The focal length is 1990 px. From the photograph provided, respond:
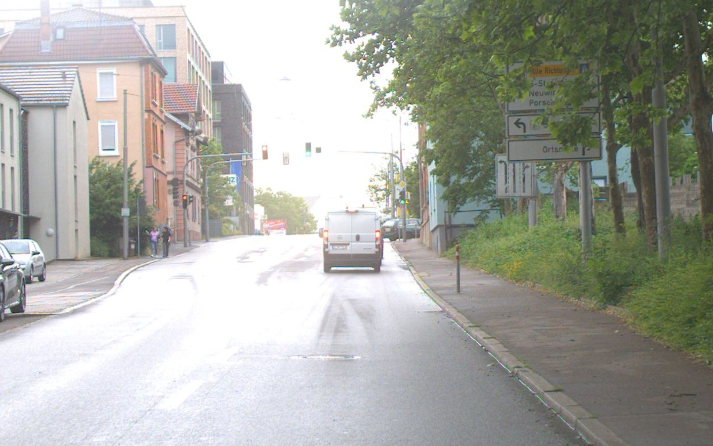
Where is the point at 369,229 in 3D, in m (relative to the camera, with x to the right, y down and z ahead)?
(0.46, 0.23, 69.91)

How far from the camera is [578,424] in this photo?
51.1 feet

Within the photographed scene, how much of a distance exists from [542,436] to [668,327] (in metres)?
10.5

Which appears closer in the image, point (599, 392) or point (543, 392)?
point (599, 392)

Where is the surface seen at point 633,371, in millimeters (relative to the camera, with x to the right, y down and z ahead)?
(2724, 1453, 19500)

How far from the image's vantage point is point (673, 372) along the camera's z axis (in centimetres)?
1926

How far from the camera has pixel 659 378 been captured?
1864 centimetres

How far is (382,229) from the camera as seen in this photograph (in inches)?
2752

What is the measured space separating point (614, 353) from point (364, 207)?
156 feet

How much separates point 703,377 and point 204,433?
554 centimetres

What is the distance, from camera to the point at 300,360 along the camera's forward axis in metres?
22.8

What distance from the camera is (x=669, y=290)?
96.9 feet

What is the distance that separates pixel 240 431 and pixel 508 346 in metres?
9.99

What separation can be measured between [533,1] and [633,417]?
1097 centimetres

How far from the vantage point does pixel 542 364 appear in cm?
2118

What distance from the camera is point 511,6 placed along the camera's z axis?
25.3 meters

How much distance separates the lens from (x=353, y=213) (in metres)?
69.9

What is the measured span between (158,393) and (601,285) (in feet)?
65.6

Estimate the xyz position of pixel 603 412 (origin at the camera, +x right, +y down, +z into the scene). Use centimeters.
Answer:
(196, 149, 1574)
